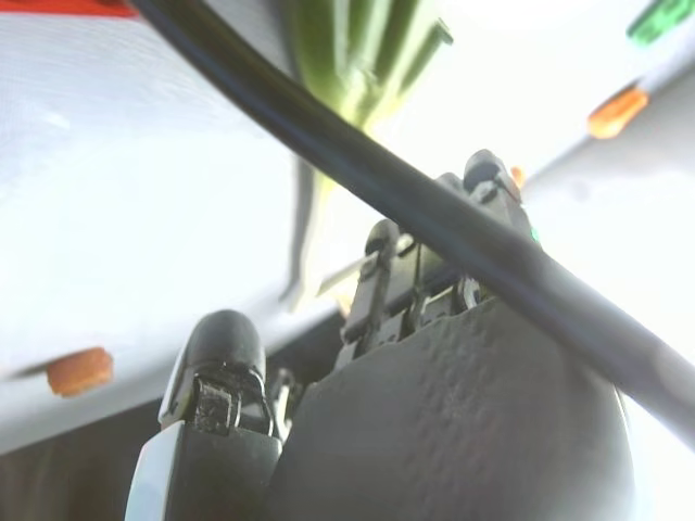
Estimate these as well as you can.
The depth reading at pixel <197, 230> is 8 inches.
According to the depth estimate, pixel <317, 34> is 5 inches from the camera.
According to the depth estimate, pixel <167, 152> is 6 inches from the camera.
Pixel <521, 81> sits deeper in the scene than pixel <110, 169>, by 4 inches.
